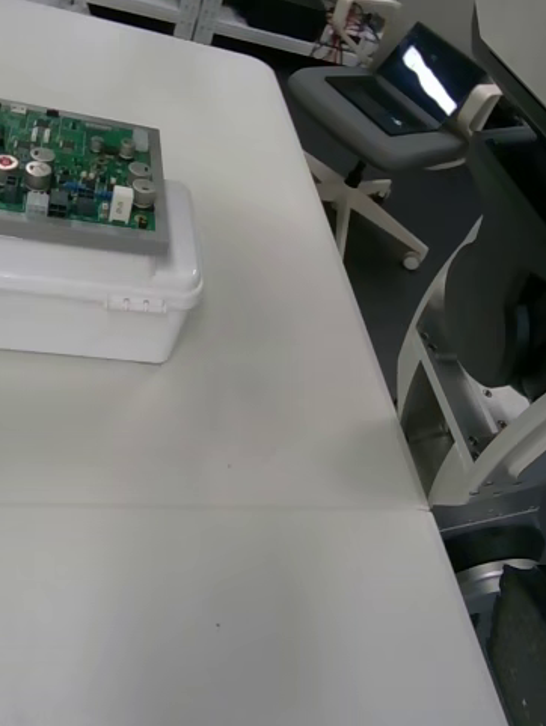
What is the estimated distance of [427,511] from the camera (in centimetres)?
55.6

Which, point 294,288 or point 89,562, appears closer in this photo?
point 89,562

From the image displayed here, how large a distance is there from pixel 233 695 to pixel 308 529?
0.140 meters

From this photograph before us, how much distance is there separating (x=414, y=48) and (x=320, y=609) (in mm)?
1881

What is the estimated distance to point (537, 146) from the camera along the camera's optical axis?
350 millimetres

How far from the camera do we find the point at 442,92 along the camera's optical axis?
1777 millimetres

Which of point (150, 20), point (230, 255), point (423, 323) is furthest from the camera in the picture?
point (150, 20)

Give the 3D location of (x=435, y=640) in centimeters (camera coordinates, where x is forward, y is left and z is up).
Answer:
(47.9, -12.5, -21.6)

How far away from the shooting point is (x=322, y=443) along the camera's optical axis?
22.09 inches

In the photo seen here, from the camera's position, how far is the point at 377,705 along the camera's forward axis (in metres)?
0.432

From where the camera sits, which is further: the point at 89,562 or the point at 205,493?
the point at 205,493

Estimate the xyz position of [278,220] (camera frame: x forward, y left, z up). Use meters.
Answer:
(0.775, -0.007, 0.189)

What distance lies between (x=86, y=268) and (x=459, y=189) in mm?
2439

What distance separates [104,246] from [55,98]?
488 millimetres

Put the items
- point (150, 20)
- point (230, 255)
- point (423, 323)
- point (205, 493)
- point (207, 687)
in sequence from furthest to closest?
point (150, 20) > point (230, 255) > point (423, 323) > point (205, 493) > point (207, 687)

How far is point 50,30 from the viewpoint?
899 mm

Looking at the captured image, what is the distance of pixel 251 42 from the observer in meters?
2.862

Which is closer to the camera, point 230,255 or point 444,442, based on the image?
point 444,442

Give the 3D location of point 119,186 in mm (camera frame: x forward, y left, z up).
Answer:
(424, 113, 131)

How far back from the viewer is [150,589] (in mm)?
423

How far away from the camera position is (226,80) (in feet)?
3.289

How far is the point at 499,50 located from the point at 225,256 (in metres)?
0.442

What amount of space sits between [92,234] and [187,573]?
10.04 inches
